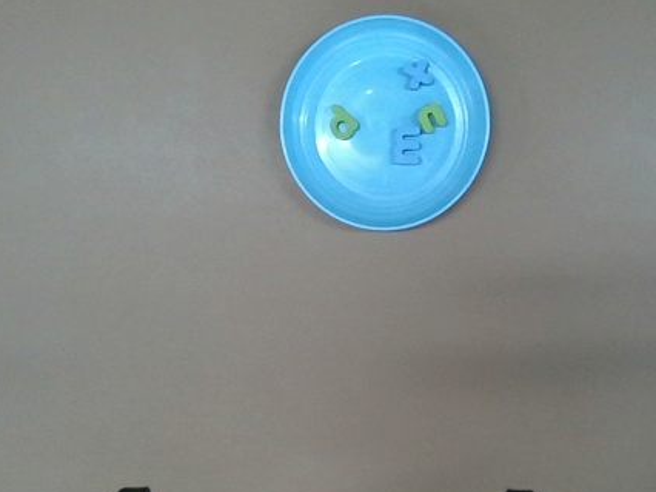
Guess how far the point at (x=521, y=455) is from the lens.
1) 0.39 m 2) 0.61 m
Answer: 2
Can you measure the point at (x=451, y=437) to the point at (x=344, y=267)?
1) 0.21 m 2) 0.44 m
Answer: 1
What's the camera depth reading for the point at (x=344, y=267)?
1) 0.28 m 2) 0.61 m
Answer: 2
